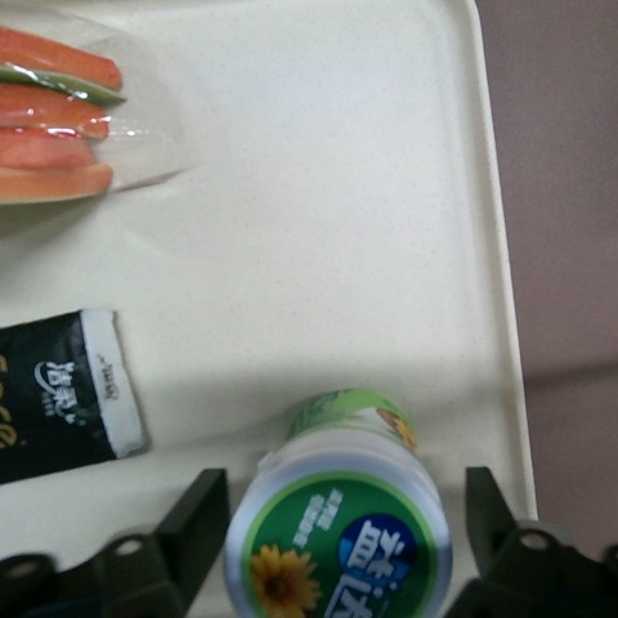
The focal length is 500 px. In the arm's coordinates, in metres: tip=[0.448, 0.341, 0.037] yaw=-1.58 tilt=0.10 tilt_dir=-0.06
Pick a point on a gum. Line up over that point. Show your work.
Gum: pixel (339, 540)
Where the gripper would land: (350, 480)
Gap right in the image ≈ 0.000 m
Gap up in the image ≈ 0.001 m
Image right, in the arm's axes = (cos(yaw), sin(yaw)) = (cos(-1.58), sin(-1.58)) = (-0.009, -1.000)
Image up, in the arm's axes = (-sin(yaw), cos(yaw)) = (1.000, -0.009)
Move = gap right × image right + gap up × image up = 0.000 × (-0.009, -1.000) + 0.001 × (1.000, -0.009) = (0.001, 0.000) m
Goal = tip + move = (0.448, 0.341) + (0.001, 0.000) = (0.449, 0.341) m
Distance to move = √(0.001² + 0.000²) = 0.001 m
Lined up to begin with (within 0.02 m)? 0.001 < 0.02, so yes
